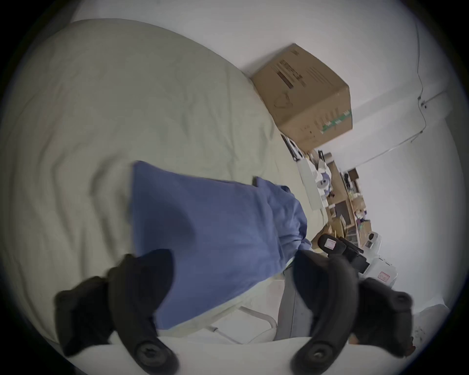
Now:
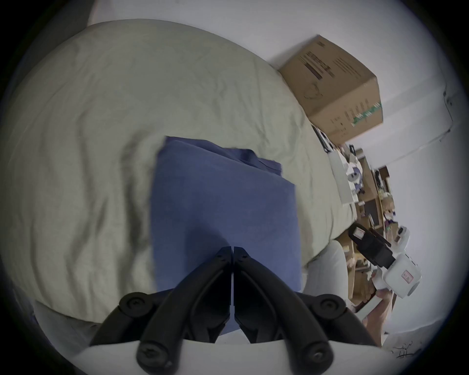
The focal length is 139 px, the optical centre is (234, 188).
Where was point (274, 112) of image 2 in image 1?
[243, 125]
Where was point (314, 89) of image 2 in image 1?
[285, 98]
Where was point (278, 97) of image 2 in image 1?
[248, 108]
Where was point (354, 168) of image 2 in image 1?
[323, 173]
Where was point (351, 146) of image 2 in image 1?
[320, 151]
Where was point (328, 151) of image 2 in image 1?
[297, 160]
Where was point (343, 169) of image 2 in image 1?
[312, 176]
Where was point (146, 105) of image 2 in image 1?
[114, 125]
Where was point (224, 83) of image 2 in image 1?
[195, 96]
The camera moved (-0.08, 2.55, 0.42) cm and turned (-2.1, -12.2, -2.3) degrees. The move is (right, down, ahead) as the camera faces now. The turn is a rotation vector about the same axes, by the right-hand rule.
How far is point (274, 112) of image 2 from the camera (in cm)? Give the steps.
In image 1: (243, 125)
Lens distortion: too large to triangulate
Estimated depth ≈ 37.4 cm
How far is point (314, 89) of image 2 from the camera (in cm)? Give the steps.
In image 1: (285, 98)
Lens distortion: too large to triangulate
Estimated depth ≈ 58.9 cm
